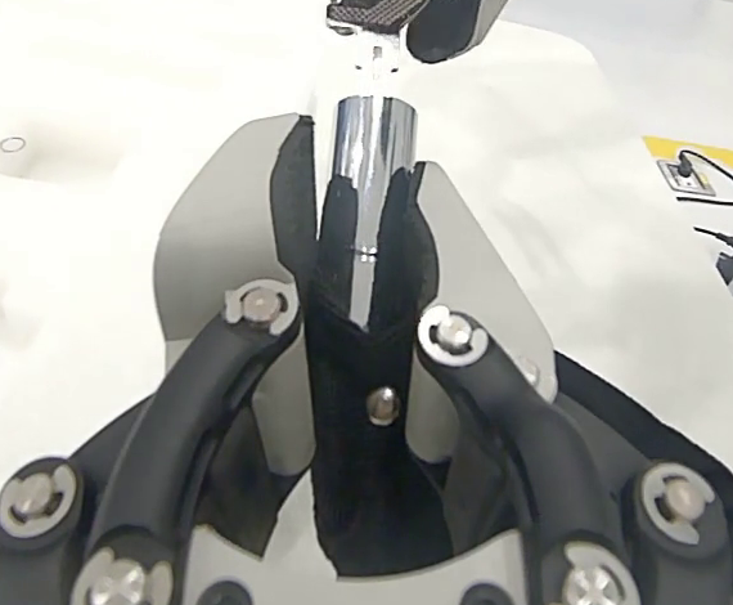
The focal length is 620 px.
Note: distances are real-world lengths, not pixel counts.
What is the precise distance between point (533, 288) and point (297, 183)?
0.223 meters

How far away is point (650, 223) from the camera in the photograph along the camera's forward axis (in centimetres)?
37.6

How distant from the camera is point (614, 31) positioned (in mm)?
2096

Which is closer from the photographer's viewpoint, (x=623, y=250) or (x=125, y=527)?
(x=125, y=527)

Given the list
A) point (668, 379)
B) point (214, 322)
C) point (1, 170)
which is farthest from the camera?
point (668, 379)

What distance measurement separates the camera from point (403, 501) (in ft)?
0.369

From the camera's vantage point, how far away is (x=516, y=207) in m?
0.359

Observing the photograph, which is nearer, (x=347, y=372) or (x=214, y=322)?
(x=214, y=322)

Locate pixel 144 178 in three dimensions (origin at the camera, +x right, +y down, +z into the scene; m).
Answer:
(-0.094, -0.052, 0.256)

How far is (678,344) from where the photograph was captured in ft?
1.018

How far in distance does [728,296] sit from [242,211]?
331mm

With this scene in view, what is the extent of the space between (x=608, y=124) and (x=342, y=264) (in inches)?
16.10

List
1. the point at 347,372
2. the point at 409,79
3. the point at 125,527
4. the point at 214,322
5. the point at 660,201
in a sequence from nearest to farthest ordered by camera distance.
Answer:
the point at 125,527 < the point at 214,322 < the point at 347,372 < the point at 660,201 < the point at 409,79

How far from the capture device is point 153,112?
0.289 meters

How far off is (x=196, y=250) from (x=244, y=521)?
37mm

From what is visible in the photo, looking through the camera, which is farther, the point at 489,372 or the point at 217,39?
the point at 217,39

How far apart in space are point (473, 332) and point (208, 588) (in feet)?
0.151

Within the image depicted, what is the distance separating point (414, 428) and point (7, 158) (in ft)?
0.773

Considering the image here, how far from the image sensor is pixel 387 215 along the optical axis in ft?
0.375

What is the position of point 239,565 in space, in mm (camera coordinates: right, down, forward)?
(-13, 26, 66)

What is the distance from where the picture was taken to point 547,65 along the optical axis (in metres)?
0.502

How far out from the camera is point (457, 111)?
42.1 centimetres

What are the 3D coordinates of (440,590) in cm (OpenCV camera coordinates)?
(0.7, 2.7, 6.4)
